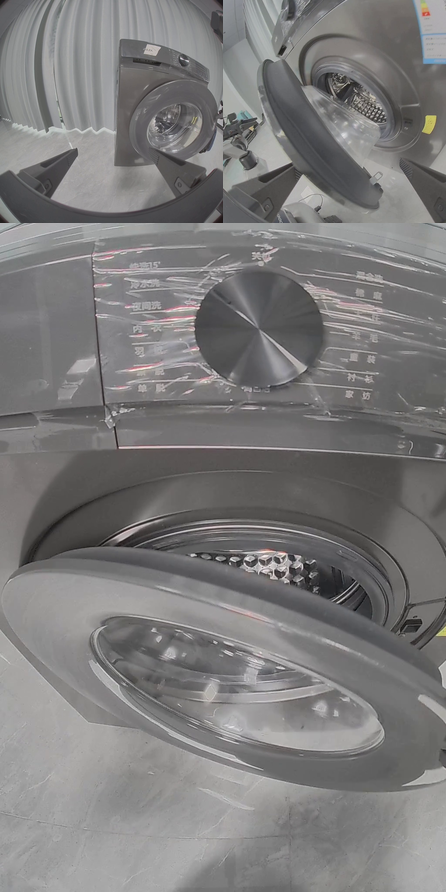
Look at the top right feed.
Input: How far into the scene is the point at (x=314, y=193), counting from the camera? Roughly is fine.
Output: 608 millimeters
Input: How far apart, point to point, are the point at (x=395, y=48) and the point at (x=438, y=123)? Roughly is fine.
Output: 157 millimeters
Input: Depth reading at the point at (x=438, y=123)? Roughly is fine.
Output: 122 millimeters
Input: If I'm looking through this camera, how far away is the point at (x=386, y=186)? Roughly is fine.
Output: 432 millimeters
